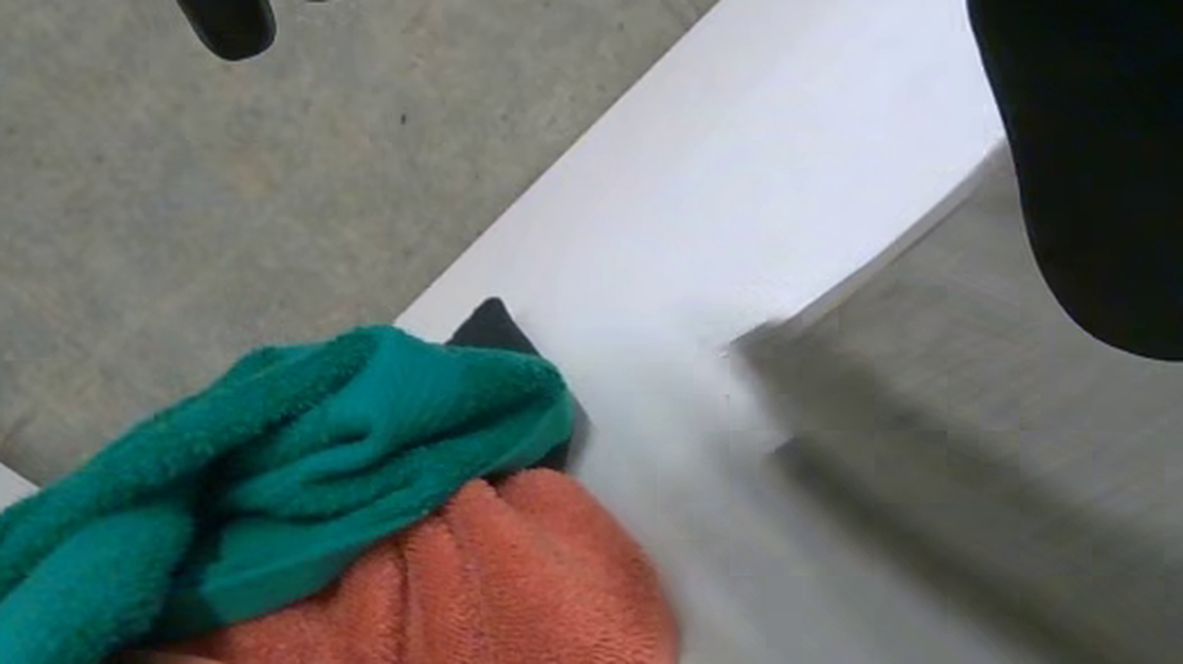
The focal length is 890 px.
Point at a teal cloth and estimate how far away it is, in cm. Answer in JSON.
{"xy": [239, 499], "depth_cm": 29.2}
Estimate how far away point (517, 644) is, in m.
0.258
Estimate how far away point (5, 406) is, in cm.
59.9
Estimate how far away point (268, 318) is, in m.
0.636
